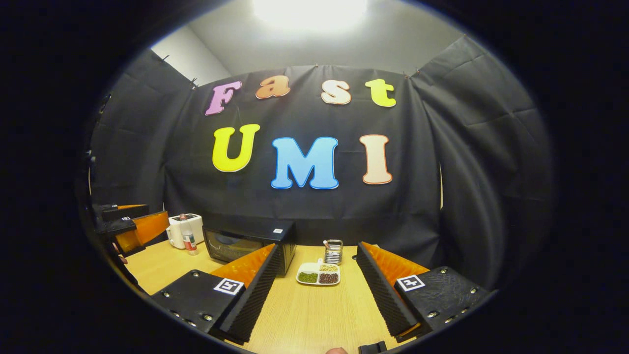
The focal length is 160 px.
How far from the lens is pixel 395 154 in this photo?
0.77 metres

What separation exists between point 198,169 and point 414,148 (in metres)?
1.33

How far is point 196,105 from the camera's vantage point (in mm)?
851

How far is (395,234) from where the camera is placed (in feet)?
2.43

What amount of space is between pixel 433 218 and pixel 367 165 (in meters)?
0.51

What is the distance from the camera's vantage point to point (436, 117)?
0.67 meters

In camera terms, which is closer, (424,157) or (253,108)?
(424,157)

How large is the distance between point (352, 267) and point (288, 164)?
24.79 inches

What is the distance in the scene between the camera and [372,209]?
0.76 m

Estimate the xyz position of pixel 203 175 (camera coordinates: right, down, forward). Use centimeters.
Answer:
(-72.0, -3.4, 82.6)

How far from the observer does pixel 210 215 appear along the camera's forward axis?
815 millimetres

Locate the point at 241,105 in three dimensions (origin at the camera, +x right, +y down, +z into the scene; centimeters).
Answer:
(-51.0, -57.8, 87.4)

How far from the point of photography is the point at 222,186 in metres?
0.83

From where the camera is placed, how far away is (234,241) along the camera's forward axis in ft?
1.51

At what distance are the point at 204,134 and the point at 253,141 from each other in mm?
410

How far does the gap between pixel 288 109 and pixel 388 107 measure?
612 mm

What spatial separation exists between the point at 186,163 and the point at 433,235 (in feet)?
5.34

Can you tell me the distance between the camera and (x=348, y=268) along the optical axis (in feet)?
1.75

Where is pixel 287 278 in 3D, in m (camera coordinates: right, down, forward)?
(-0.104, 0.400, 0.463)
